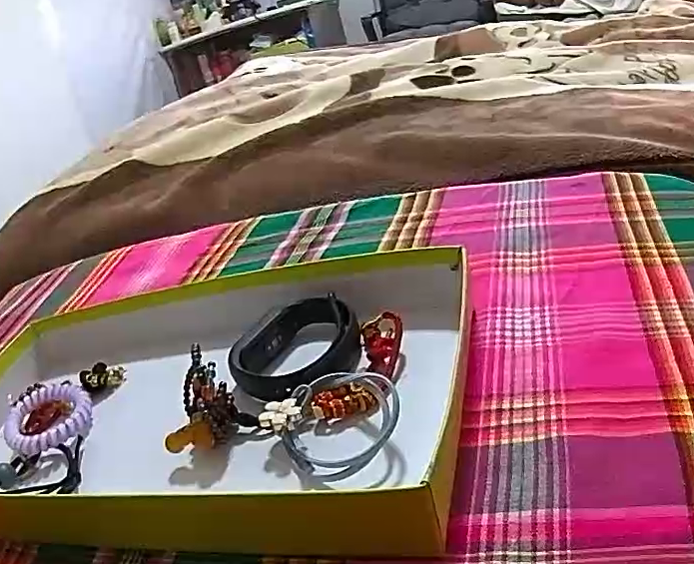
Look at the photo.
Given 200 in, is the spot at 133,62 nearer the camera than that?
yes

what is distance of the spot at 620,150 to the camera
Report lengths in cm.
67

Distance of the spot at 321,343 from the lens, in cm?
30

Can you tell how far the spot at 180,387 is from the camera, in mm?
299

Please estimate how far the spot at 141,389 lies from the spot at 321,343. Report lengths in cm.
10

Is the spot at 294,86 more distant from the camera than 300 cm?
no

